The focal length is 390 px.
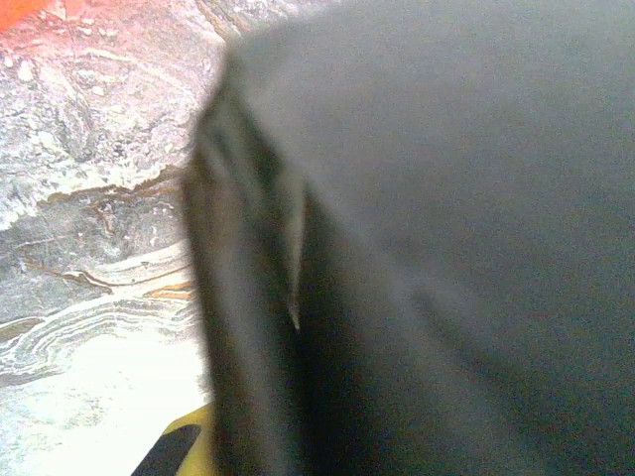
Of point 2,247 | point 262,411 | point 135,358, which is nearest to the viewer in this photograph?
point 262,411

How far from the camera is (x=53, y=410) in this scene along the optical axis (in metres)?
0.130

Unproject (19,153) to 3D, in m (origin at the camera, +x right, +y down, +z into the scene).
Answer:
(-0.090, -0.025, 0.114)

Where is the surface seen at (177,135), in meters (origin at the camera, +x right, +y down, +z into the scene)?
(-0.050, -0.035, 0.133)

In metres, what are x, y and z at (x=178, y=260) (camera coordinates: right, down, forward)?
(-0.052, 0.008, 0.141)

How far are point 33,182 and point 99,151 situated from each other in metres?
0.021

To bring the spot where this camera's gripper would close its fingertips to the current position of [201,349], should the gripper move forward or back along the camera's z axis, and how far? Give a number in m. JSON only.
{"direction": "forward", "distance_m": 0.058}

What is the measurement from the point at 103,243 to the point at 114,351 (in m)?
0.039

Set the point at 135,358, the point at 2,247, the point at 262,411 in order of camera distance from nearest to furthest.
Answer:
the point at 262,411
the point at 2,247
the point at 135,358

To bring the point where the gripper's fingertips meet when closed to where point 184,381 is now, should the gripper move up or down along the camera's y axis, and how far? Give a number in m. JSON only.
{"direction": "down", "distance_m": 0.020}

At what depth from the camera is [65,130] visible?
0.118 metres

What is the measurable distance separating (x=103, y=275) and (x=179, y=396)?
0.056m

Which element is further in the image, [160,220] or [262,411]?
[160,220]

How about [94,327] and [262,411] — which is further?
[94,327]

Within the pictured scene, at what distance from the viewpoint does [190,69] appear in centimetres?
13.1

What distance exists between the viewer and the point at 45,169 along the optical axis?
0.385ft

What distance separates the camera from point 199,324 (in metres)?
0.149

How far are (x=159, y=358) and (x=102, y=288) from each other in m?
0.034

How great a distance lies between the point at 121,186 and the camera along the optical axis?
128 mm

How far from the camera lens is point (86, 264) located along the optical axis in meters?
0.127

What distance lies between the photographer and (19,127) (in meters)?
0.113

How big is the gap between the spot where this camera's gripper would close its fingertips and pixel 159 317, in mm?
78

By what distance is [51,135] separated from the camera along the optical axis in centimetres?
11.7

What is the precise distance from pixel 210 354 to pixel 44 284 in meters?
0.062

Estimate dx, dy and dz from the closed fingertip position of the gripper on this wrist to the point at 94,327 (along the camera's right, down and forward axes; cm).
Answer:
(-7.9, -0.5, 3.9)

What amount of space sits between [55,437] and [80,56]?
126 mm

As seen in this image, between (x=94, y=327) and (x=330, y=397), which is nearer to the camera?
(x=330, y=397)
